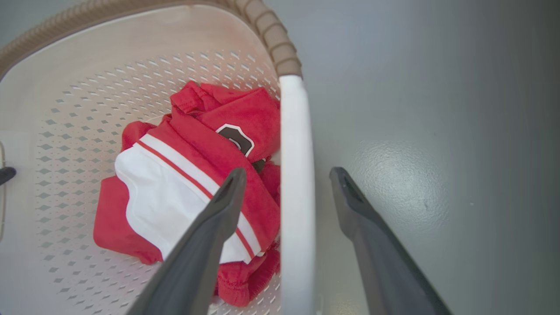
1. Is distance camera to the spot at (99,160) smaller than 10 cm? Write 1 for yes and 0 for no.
0
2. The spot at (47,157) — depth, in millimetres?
196
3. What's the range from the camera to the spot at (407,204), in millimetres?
207
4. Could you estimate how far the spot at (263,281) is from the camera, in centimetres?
18.6
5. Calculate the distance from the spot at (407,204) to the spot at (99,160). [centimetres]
32.4
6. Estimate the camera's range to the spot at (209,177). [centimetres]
16.4
